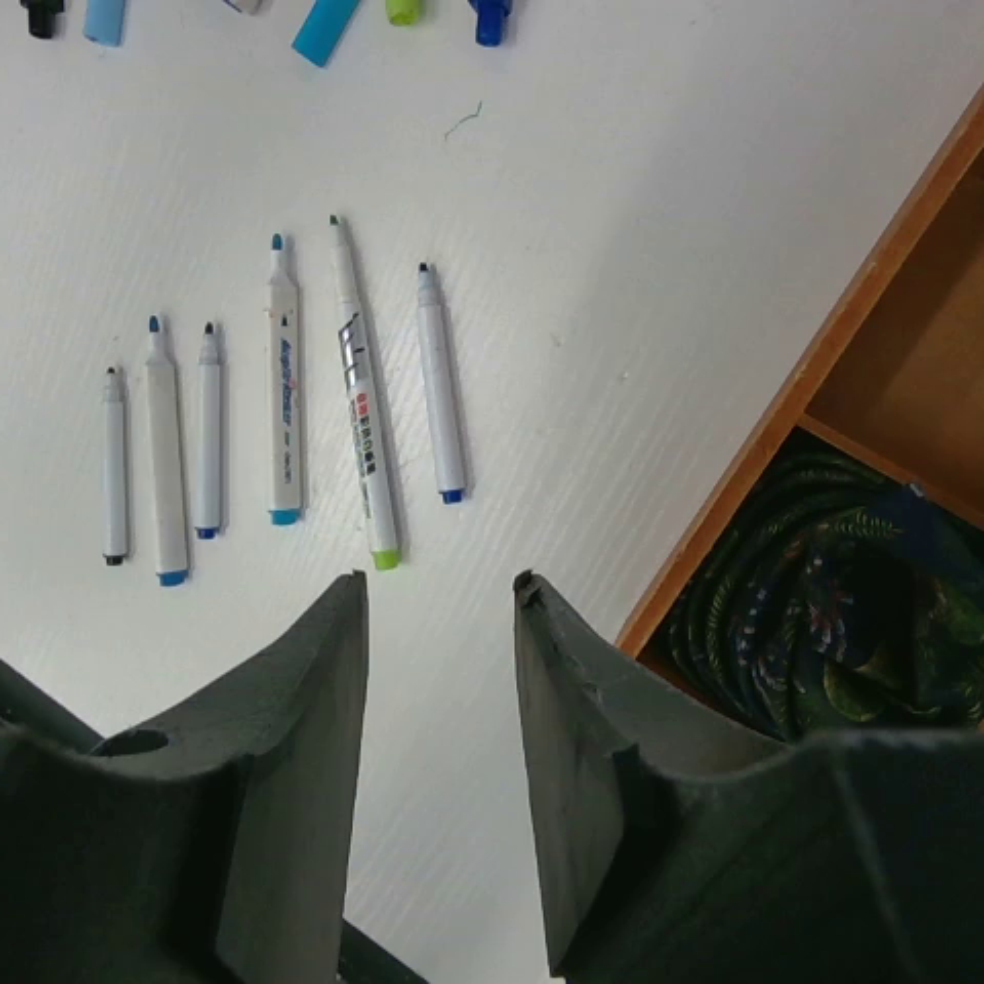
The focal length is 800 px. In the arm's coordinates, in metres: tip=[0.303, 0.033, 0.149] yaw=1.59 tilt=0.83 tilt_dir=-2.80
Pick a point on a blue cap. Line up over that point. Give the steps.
Blue cap: at (103, 29)
Where the gripper would land: (575, 498)
Offset right in the picture ≈ -0.189 m
Offset up in the picture ≈ 0.182 m
Picture right, in the arm's axes = (cos(yaw), sin(yaw)) = (cos(1.59), sin(1.59)) = (-0.019, 1.000)
Picture up, in the arm's axes = (-sin(yaw), cos(yaw)) = (-1.000, -0.019)
Move = offset right × picture right + offset up × picture up = -0.189 × (-0.019, 1.000) + 0.182 × (-1.000, -0.019) = (-0.178, -0.192) m
Goal = tip + move = (0.303, 0.033) + (-0.178, -0.192) = (0.125, -0.159) m
Distance to move = √((-0.178)² + (-0.192)²) = 0.262 m
Lined up before the move (within 0.02 m)? 0.262 ≥ 0.02, so no
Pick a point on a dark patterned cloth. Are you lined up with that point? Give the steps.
Dark patterned cloth: at (845, 605)
Where the gripper would land: (575, 498)
Offset right in the picture ≈ 0.079 m
Offset up in the picture ≈ -0.016 m
Picture right, in the arm's axes = (cos(yaw), sin(yaw)) = (cos(1.59), sin(1.59)) = (-0.019, 1.000)
Picture up, in the arm's axes = (-sin(yaw), cos(yaw)) = (-1.000, -0.019)
Move = offset right × picture right + offset up × picture up = 0.079 × (-0.019, 1.000) + (-0.016) × (-1.000, -0.019) = (0.014, 0.079) m
Goal = tip + move = (0.303, 0.033) + (0.014, 0.079) = (0.317, 0.112) m
Distance to move = √(0.014² + 0.079²) = 0.080 m
Lined up (within 0.02 m)? 0.080 ≥ 0.02, so no
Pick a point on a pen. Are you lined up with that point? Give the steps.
Pen: at (357, 367)
Where the gripper would land: (575, 498)
Offset right in the picture ≈ -0.079 m
Offset up in the picture ≈ 0.046 m
Picture right, in the arm's axes = (cos(yaw), sin(yaw)) = (cos(1.59), sin(1.59)) = (-0.019, 1.000)
Picture up, in the arm's axes = (-sin(yaw), cos(yaw)) = (-1.000, -0.019)
Move = offset right × picture right + offset up × picture up = -0.079 × (-0.019, 1.000) + 0.046 × (-1.000, -0.019) = (-0.044, -0.080) m
Goal = tip + move = (0.303, 0.033) + (-0.044, -0.080) = (0.259, -0.047) m
Distance to move = √((-0.044)² + (-0.080)²) = 0.091 m
Lined up (within 0.02 m)? 0.091 ≥ 0.02, so no
